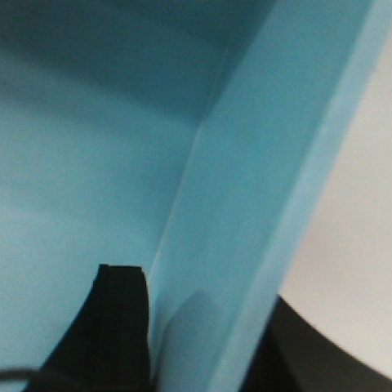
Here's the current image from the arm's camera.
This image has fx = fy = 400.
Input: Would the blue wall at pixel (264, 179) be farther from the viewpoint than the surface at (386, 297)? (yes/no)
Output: No
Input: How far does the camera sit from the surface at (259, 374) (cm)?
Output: 7.6 cm
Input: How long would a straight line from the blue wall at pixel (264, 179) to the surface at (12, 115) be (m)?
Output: 0.120 m
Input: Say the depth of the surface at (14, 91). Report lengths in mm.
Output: 152 mm
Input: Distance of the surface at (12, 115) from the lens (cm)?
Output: 15.3 cm
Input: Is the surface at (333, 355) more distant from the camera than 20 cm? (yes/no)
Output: No
